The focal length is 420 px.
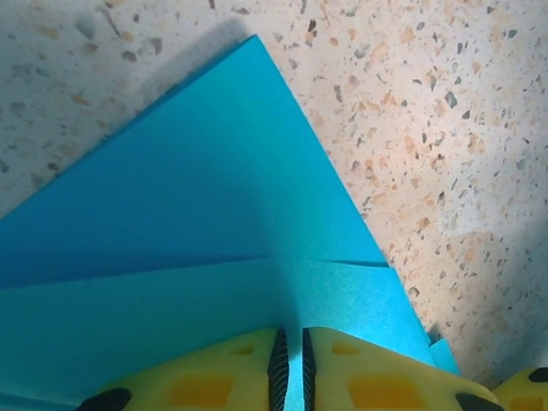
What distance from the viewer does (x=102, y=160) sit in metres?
0.066

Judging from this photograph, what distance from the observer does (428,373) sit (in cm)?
6.9

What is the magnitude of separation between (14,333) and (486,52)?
0.393 ft

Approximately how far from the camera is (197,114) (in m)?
0.071

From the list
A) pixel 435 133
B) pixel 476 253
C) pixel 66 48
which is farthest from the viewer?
pixel 476 253

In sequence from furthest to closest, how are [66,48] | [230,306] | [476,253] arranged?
[476,253] > [230,306] > [66,48]

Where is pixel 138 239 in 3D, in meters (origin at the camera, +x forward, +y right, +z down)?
(0.071, -0.023, 0.006)

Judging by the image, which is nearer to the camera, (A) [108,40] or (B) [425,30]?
(A) [108,40]

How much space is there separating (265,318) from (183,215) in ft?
0.097

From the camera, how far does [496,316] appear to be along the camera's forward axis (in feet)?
0.452

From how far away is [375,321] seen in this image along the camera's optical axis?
105mm

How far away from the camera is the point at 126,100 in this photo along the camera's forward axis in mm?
68

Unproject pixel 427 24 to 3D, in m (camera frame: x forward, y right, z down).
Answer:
(0.094, 0.036, -0.042)

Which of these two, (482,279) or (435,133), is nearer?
(435,133)

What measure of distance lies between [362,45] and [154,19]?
0.043 meters

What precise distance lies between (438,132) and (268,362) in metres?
0.070

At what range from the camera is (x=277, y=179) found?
82 mm

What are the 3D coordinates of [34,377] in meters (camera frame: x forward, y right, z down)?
(0.069, -0.039, 0.028)

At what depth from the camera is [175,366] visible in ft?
0.238

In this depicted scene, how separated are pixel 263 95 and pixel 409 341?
8.0 centimetres

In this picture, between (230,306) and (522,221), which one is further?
(522,221)

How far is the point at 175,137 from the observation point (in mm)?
71
